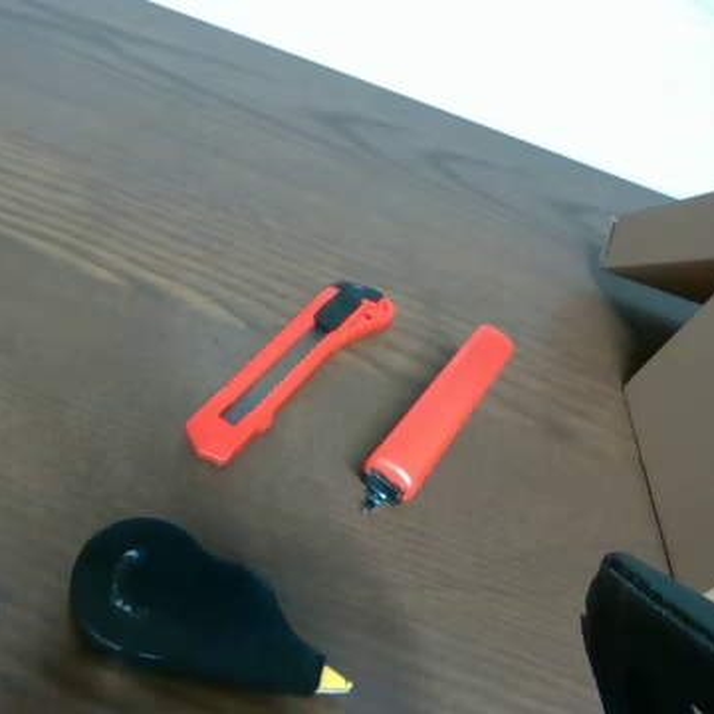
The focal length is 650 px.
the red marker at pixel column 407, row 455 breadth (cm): 2
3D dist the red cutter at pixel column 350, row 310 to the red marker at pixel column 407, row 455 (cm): 10
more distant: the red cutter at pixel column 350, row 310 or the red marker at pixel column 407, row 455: red cutter
